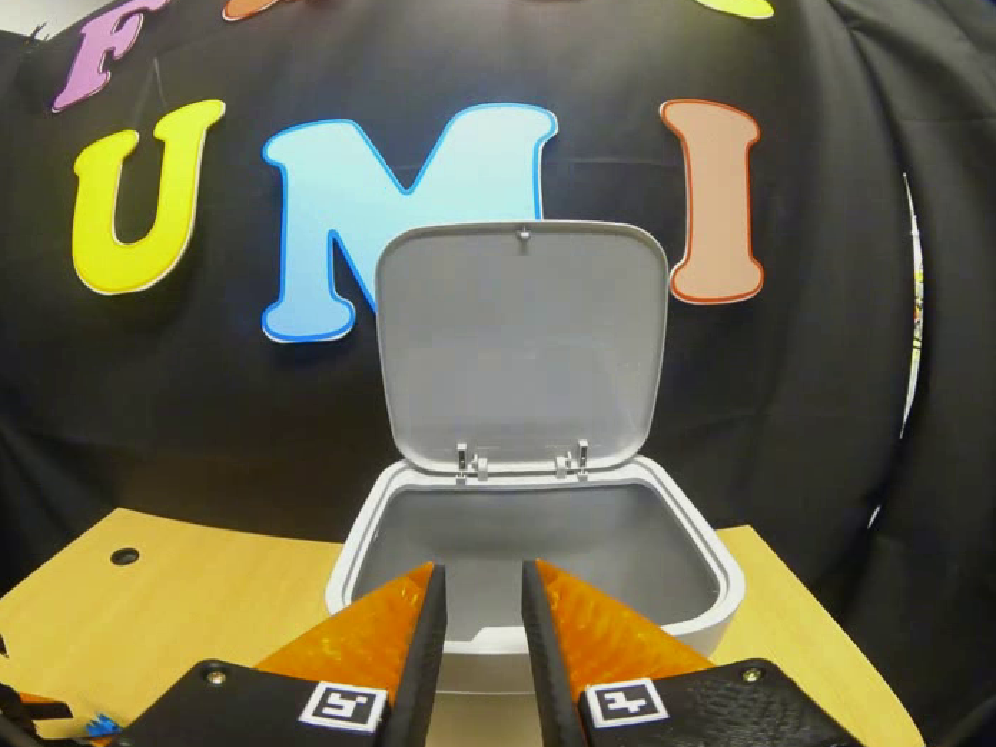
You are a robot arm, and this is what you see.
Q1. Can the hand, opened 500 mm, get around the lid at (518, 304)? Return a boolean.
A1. true

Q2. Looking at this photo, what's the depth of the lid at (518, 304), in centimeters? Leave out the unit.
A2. 28.3

